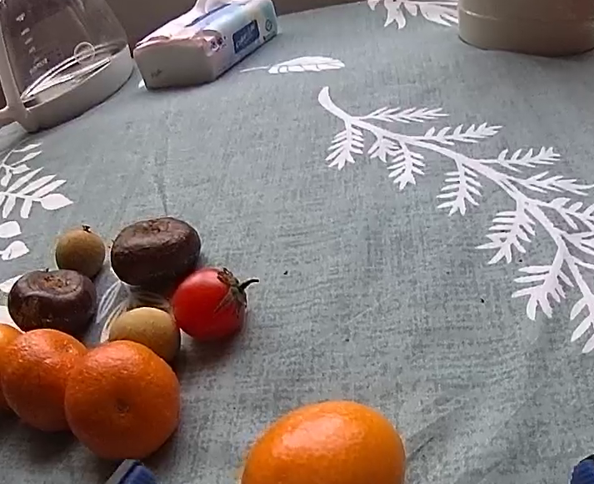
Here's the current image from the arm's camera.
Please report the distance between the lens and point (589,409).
From the viewpoint of this photo, point (589,409) is 13.1 cm away.
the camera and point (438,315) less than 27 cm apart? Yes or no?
Yes.
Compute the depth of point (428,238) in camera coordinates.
In camera coordinates, point (428,238) has a depth of 21.0 cm.
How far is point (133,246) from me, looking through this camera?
In camera coordinates, point (133,246) has a depth of 22.1 cm.
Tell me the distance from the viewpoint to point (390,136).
Point (390,136) is at a depth of 28.6 cm.
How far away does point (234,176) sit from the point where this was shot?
Along the camera's viewing axis, point (234,176) is 29.6 cm out.
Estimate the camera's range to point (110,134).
The range from the camera to point (110,134) is 40.1 cm.
